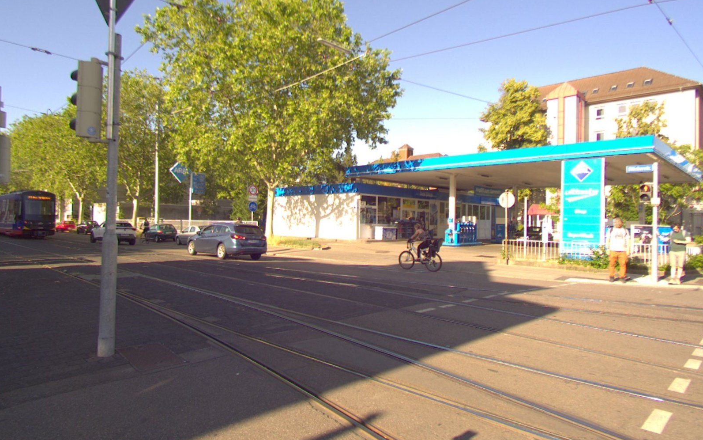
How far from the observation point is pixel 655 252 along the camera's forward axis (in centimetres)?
1388

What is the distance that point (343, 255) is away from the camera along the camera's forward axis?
22445 millimetres

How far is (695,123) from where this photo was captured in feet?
173

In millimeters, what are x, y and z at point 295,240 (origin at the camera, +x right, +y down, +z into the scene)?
(-3609, 1255, 27912)

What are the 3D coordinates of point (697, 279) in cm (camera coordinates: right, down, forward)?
(1060, 176, 1451)

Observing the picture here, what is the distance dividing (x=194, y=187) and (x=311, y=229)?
13.4 metres

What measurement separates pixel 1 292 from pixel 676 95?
64617 mm

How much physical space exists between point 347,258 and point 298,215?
46.8 ft

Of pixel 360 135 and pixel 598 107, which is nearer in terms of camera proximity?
pixel 360 135

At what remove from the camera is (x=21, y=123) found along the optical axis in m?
58.5

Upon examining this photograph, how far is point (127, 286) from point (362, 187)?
22.0 m

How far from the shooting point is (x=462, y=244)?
28.3 meters

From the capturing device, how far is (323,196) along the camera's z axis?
32.4 metres

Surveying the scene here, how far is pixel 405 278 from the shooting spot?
1273cm

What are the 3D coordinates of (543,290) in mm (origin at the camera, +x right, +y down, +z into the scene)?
(4455, 1600, 10714)

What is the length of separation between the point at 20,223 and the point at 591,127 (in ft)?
205

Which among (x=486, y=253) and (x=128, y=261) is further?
(x=486, y=253)

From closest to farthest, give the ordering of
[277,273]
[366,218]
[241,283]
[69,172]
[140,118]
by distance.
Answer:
[241,283], [277,273], [366,218], [140,118], [69,172]

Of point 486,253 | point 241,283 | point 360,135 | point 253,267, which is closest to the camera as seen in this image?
point 241,283

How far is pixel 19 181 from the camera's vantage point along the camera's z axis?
69.8 m

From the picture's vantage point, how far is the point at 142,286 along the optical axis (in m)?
9.80

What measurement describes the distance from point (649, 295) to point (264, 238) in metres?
11.7

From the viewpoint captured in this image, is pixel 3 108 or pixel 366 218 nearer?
pixel 3 108
